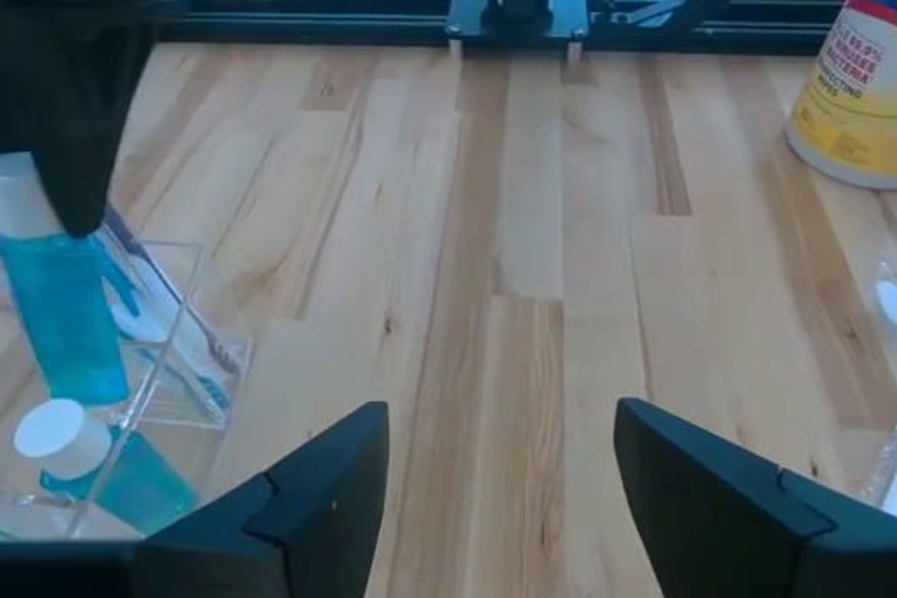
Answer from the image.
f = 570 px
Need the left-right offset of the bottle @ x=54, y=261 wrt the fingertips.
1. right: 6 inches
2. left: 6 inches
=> 2
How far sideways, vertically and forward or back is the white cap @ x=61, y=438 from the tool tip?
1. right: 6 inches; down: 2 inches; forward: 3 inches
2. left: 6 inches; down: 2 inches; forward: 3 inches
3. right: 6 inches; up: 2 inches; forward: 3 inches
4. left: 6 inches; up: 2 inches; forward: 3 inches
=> 2
